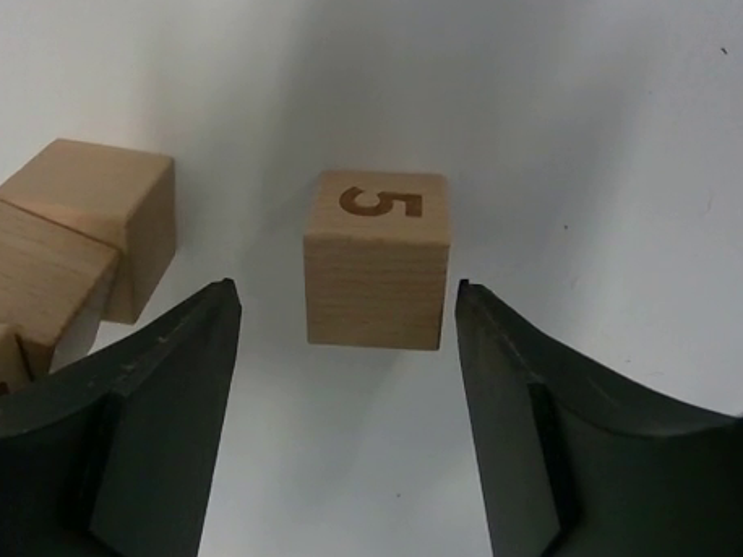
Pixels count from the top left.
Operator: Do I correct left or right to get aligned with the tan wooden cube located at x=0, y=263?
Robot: Left.
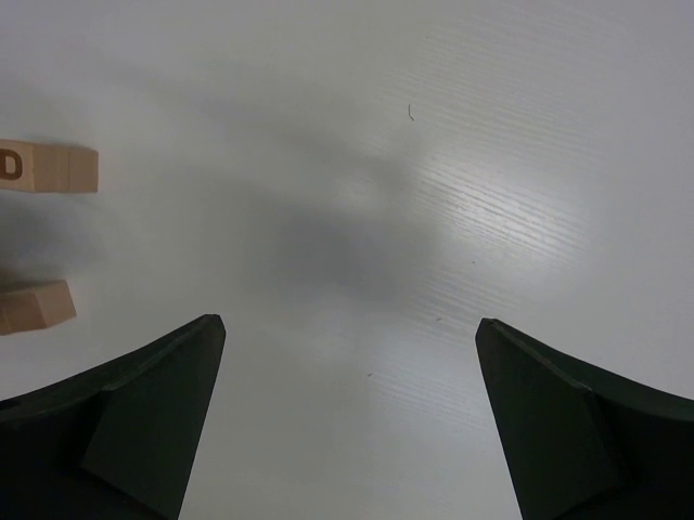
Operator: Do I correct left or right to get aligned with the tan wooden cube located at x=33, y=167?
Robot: Left.
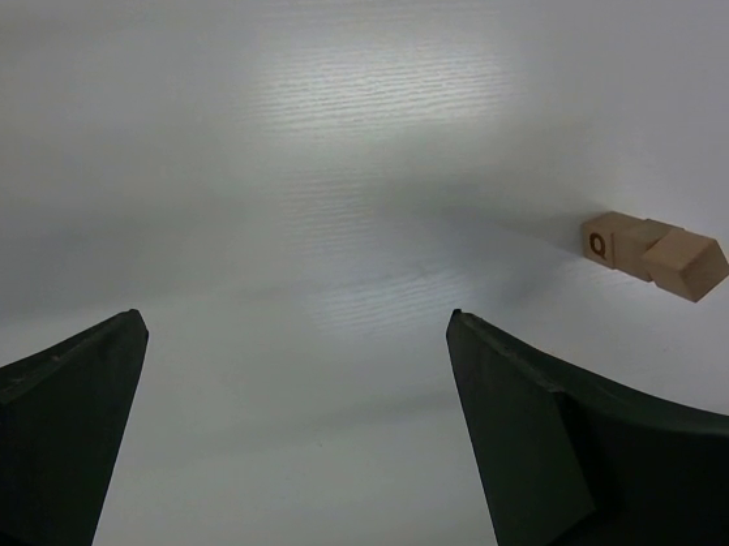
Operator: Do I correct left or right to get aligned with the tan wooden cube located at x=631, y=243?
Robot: Right.
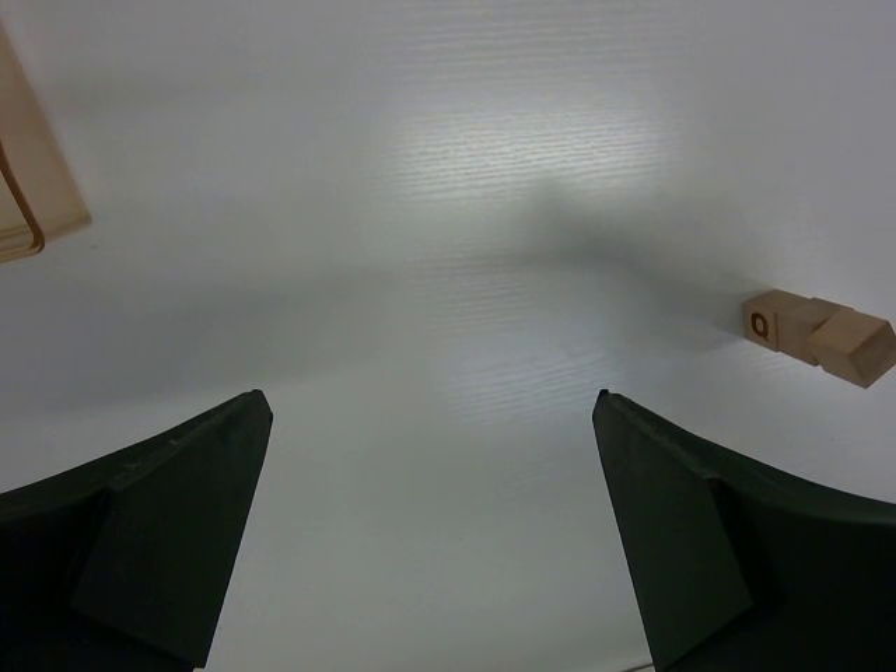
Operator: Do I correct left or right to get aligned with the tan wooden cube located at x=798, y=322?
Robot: Right.
